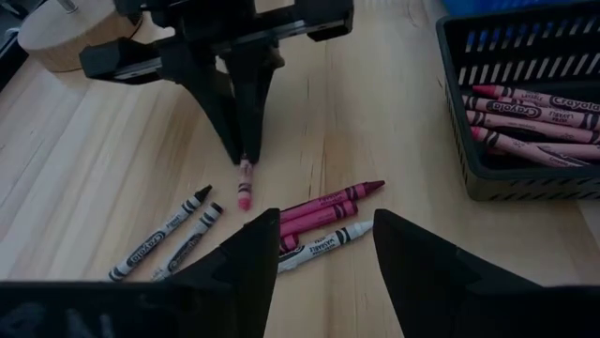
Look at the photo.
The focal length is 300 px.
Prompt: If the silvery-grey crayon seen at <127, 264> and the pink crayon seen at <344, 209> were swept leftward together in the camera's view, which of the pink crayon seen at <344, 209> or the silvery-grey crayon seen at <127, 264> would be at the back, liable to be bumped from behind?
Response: the pink crayon

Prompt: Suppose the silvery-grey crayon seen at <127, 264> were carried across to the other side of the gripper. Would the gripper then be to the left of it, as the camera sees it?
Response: yes

